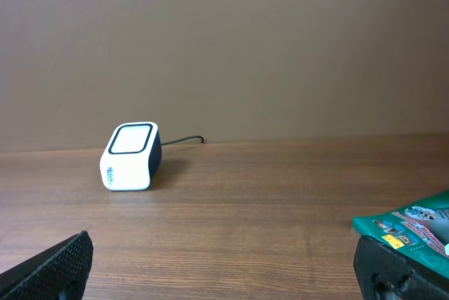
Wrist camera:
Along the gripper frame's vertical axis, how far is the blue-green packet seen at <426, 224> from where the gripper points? You'd move 6.0 inches down.
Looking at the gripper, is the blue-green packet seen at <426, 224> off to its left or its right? Looks like right.
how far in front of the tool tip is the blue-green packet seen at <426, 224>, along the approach About 7.6 inches along the axis.
